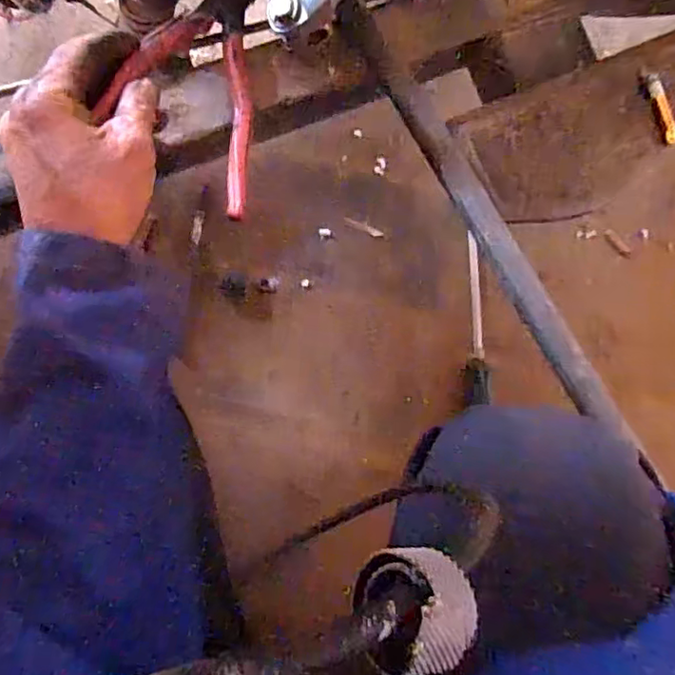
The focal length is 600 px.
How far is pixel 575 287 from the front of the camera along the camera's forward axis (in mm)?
731

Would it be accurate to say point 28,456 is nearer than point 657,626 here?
Yes

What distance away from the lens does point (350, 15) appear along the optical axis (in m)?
0.380

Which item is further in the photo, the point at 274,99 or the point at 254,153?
the point at 254,153

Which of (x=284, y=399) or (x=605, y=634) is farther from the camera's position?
(x=284, y=399)

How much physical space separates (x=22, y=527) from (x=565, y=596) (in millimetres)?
268

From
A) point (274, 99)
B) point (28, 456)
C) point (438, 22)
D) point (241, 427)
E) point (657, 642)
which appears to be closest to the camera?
point (28, 456)

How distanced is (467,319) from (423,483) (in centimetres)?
32.8

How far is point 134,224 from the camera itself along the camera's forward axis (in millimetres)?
284

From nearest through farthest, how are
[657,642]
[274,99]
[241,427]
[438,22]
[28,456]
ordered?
[28,456] → [657,642] → [274,99] → [438,22] → [241,427]

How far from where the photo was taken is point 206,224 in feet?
2.012

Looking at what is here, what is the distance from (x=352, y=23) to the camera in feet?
1.255

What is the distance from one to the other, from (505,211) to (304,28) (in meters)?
0.172

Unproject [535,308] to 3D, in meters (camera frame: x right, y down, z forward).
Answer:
(0.117, -0.020, 0.385)

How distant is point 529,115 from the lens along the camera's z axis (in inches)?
16.24

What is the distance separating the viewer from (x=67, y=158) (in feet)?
0.852

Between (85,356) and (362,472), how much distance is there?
1.395ft

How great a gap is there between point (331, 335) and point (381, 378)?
7.2cm

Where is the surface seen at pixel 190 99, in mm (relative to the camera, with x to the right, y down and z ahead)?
(-97, -158, 369)

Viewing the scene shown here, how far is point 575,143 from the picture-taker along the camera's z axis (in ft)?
1.368

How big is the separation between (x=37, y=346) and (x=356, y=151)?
0.487 m

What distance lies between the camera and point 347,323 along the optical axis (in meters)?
0.666

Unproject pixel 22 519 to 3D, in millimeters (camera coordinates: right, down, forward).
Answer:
(-140, 81, 257)
